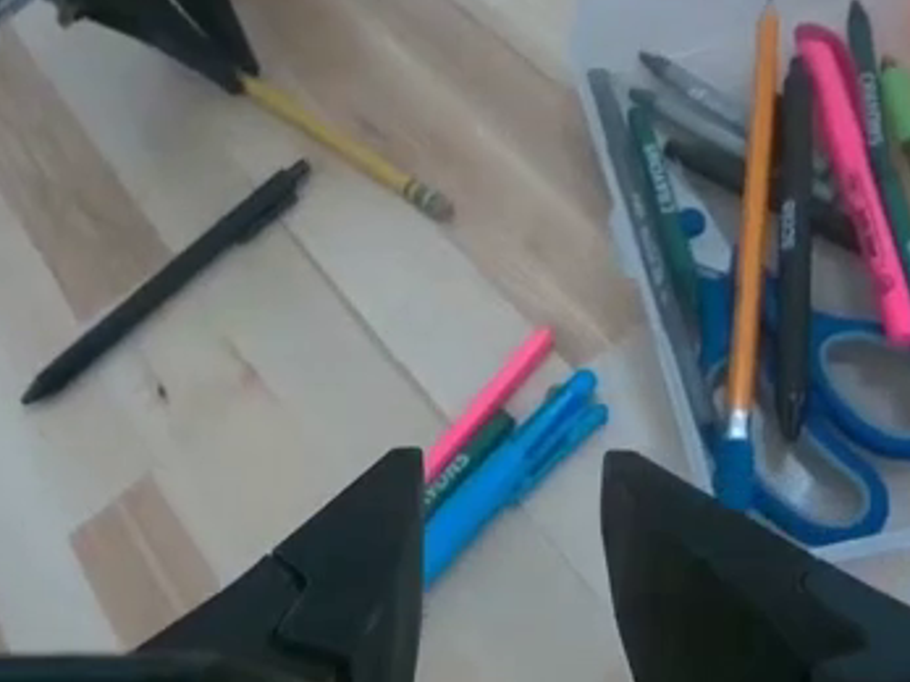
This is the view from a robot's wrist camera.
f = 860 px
Going by the picture, should the blue-handled scissors be shifted left or right to make it less off-centre?
(A) left
(B) right
A
Suppose a hand presses on the camera-view left side of the blue-handled scissors and shoves it sideways; will the blue-handled scissors go away from the gripper or toward the gripper?
(A) toward the gripper
(B) away from the gripper
B
